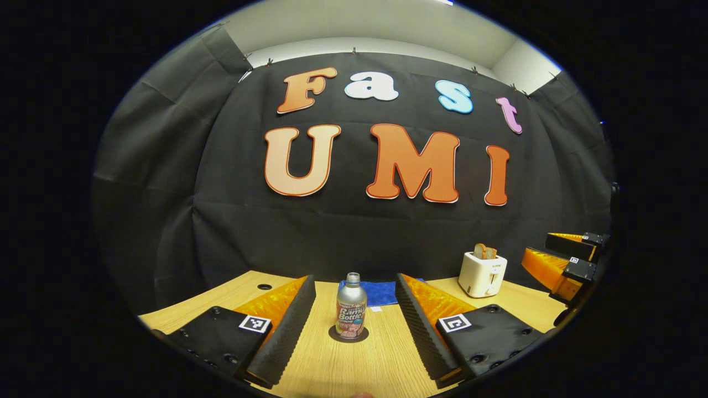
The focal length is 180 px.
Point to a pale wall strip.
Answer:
(376, 44)

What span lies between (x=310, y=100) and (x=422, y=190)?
67.8 cm

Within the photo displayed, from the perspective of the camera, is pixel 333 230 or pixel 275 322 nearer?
pixel 275 322

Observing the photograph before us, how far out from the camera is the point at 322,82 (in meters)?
0.683

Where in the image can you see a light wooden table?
[359,365]

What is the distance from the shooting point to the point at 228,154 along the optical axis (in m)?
0.664

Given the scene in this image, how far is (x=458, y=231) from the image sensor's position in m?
0.660

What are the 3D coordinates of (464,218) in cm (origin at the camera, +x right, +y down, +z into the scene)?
(48.3, 8.0, 65.8)

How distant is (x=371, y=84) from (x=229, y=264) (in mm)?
1194

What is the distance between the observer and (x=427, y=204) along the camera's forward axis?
64.7cm

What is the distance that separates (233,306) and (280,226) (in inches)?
15.92

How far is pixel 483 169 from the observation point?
647mm

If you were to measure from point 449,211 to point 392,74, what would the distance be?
78.6 cm

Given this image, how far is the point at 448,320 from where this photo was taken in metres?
0.062

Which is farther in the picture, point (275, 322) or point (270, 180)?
point (270, 180)

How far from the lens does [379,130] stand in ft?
2.086

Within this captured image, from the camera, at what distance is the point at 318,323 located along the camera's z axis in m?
0.368

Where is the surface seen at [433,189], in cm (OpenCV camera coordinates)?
(30.8, -5.3, 63.5)
